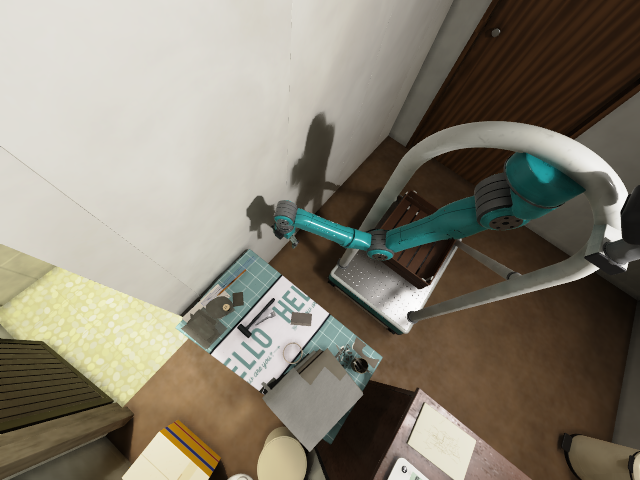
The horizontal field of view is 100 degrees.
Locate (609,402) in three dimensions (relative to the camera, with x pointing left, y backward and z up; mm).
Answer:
(-1935, -1785, -1086)

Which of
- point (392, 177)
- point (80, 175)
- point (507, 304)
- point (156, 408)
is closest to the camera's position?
point (80, 175)

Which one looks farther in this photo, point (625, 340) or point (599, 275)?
point (599, 275)

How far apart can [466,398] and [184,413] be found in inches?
65.91

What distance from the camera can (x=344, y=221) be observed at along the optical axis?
6.782 feet

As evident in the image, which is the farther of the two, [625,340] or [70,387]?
[625,340]

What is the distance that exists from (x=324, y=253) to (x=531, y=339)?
158.4 cm

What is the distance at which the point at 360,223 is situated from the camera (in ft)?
6.821

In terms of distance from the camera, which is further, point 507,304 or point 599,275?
point 599,275

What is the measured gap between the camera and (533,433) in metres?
1.648

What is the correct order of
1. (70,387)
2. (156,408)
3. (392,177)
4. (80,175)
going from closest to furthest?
1. (80,175)
2. (392,177)
3. (70,387)
4. (156,408)

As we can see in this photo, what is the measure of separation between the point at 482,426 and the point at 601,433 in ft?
2.667

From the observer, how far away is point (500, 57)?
65.00 inches

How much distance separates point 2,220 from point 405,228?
0.937 meters

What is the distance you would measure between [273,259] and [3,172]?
1518mm

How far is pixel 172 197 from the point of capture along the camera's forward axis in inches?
26.76

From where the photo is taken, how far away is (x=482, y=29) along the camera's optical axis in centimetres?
160.9

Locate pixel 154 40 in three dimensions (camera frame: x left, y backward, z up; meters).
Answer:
(0.263, -0.425, 0.317)

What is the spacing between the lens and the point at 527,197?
0.578 meters

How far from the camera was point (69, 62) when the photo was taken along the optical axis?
1.176 ft

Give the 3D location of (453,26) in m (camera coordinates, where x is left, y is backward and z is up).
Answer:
(-0.817, -1.634, 1.306)

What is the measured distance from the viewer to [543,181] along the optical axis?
21.16 inches

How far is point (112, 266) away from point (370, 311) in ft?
4.417
